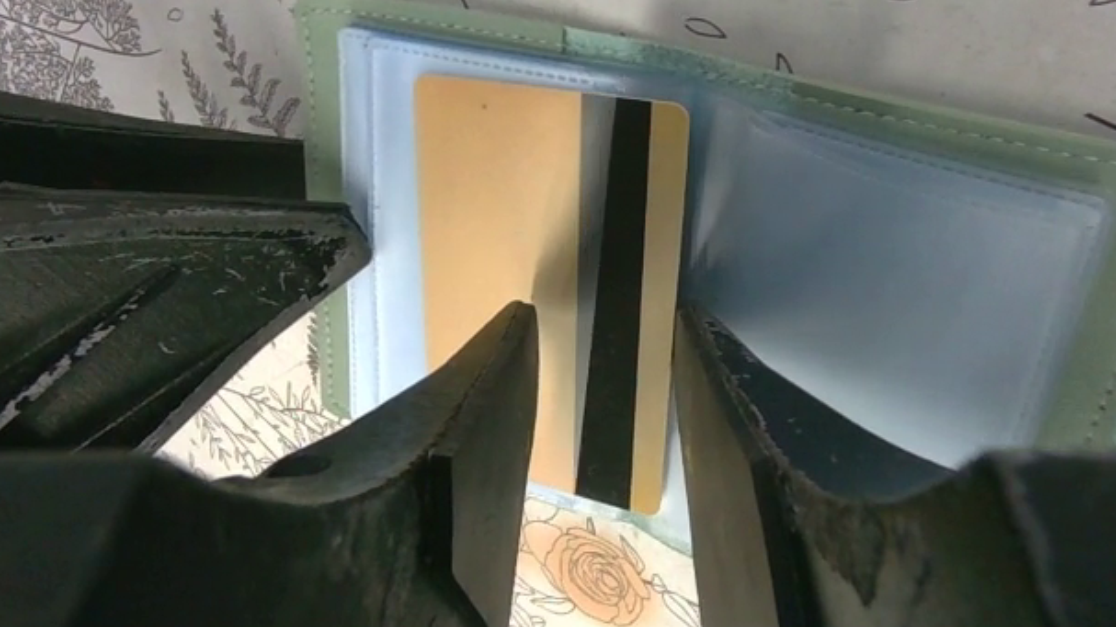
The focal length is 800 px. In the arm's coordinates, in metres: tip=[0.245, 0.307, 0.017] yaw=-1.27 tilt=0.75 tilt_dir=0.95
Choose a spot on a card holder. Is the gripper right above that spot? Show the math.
Card holder: at (934, 250)
Going straight down, the gripper lands at: (609, 316)
Gap right in the picture ≈ 0.055 m
Gap up in the picture ≈ 0.020 m
Picture right, in the arm's axes = (cos(yaw), sin(yaw)) = (cos(-1.27), sin(-1.27)) = (0.296, -0.955)
Picture up, in the arm's axes = (-sin(yaw), cos(yaw)) = (0.955, 0.296)
Move = gap right × picture right + gap up × picture up = 0.055 × (0.296, -0.955) + 0.020 × (0.955, 0.296) = (0.035, -0.047) m
Goal = tip + move = (0.245, 0.307) + (0.035, -0.047) = (0.280, 0.260) m
Length of the move = √(0.035² + (-0.047)²) = 0.059 m
Lined up (within 0.02 m)? 0.059 ≥ 0.02, so no
